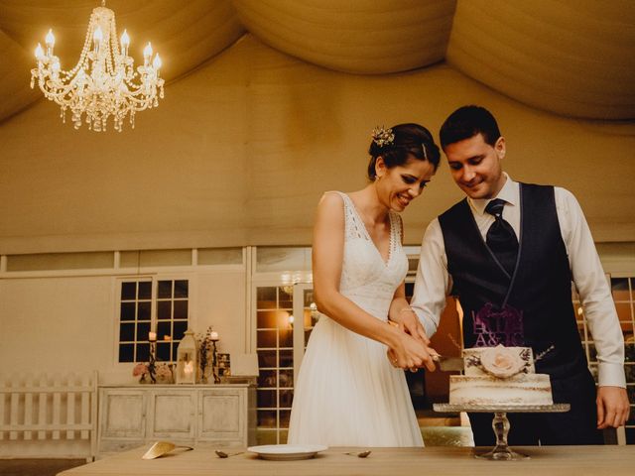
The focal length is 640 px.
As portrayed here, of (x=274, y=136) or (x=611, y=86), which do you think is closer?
(x=611, y=86)

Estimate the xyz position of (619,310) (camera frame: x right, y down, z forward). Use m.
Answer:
(3.30, 0.80, 7.03)

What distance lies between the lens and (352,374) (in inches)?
87.9

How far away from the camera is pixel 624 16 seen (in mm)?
4863

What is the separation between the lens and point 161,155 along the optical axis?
7730mm

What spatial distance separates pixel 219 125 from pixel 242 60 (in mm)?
883

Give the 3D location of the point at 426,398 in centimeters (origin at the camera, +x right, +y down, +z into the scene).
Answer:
(212, 312, 1255)

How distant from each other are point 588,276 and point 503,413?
0.70 meters

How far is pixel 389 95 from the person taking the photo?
7.58 metres

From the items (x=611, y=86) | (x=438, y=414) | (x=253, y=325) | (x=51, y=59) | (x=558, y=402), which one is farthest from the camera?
(x=438, y=414)

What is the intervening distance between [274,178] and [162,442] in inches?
232

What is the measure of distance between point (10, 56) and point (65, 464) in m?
4.30

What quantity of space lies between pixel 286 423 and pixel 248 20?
15.1 feet

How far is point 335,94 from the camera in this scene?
25.0 feet

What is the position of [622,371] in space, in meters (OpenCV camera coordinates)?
(0.92, 0.40, 1.95)

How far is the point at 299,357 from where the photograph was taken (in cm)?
723

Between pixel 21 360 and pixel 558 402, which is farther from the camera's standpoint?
pixel 21 360

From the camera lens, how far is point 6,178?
307 inches

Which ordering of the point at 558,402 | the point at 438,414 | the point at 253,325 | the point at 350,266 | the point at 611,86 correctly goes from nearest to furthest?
1. the point at 558,402
2. the point at 350,266
3. the point at 611,86
4. the point at 253,325
5. the point at 438,414

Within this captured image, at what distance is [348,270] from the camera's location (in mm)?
2350

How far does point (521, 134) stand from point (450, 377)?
239 inches

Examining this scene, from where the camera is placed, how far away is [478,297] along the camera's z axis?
2098 millimetres

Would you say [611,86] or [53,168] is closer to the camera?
[611,86]
